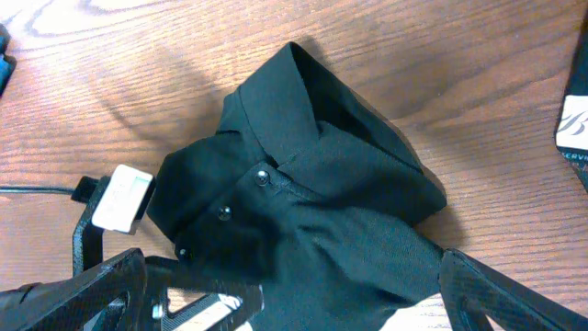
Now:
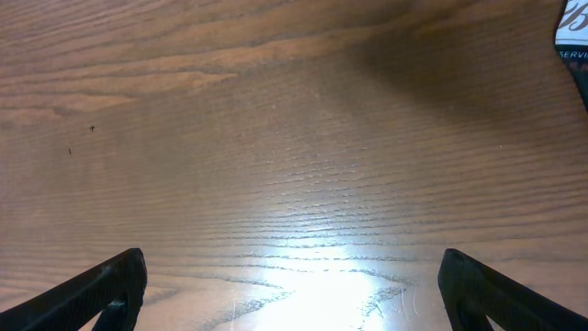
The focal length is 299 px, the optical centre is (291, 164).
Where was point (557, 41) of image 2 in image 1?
[558, 143]
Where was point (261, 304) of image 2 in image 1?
out of view
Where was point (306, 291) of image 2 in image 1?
out of view
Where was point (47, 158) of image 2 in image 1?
hidden
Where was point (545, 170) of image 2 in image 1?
[560, 261]
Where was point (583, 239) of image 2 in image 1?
out of view
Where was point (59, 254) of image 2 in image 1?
hidden
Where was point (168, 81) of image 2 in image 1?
hidden
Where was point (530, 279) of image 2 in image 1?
out of view
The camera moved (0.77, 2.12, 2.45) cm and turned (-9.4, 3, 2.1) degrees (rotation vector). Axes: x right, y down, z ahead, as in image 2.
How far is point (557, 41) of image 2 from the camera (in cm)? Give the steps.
Same point in image 1: (558, 143)
Lens distortion: small
Without the rotation = (558, 143) rotated by (9.4, -3, -2.1) degrees = (536, 85)
Disparity in y = 85 - 41 = 44 px
Pixels from centre = 85 - 164 = -79 px
Depth = (focal length × move down - pixels from centre × move ahead) / disparity = (299 × 2.12 - (-79) × 2.45) / 44 = (633.88 - (-193.55)) / 44 = 827.43 / 44 = 18.8 cm
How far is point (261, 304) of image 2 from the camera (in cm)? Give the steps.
Same point in image 1: out of view, so can't triangulate
Depth by eye ≈ 25.0 cm
